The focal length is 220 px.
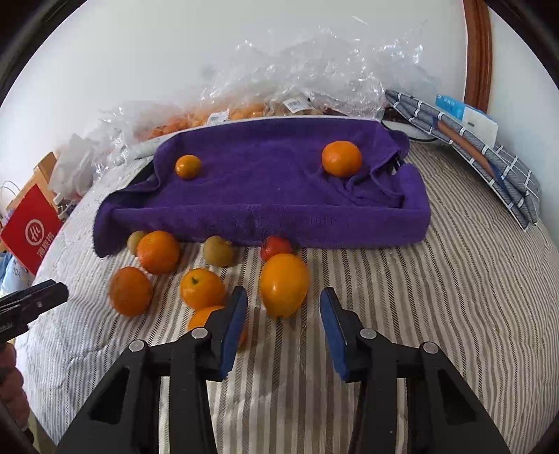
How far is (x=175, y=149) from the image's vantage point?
11.57 inches

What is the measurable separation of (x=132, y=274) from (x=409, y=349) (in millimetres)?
182

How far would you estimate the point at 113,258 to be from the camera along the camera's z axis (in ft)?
0.616

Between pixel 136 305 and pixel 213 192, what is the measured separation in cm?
14.5

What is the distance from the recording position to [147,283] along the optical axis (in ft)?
0.472

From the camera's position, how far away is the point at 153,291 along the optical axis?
0.157 m

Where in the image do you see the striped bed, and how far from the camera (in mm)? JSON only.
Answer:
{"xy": [437, 297], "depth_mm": 127}

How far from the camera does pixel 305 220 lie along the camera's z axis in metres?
0.151

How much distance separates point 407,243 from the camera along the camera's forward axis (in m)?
0.151

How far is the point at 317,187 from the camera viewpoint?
207mm

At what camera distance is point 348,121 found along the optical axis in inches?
10.51

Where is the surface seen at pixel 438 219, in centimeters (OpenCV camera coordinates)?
(15.7, -1.9, 17.6)

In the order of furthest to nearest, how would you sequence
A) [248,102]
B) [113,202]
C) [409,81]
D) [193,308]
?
[248,102] → [409,81] → [113,202] → [193,308]

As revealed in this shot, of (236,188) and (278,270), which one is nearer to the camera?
(278,270)

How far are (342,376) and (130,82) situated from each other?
695mm

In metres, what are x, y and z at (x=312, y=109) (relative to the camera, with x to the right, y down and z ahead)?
(0.052, -0.229, 0.332)

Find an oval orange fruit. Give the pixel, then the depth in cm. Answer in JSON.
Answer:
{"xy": [284, 285], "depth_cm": 12.5}

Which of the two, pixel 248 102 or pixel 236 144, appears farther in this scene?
pixel 248 102

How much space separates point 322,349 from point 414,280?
0.086 metres
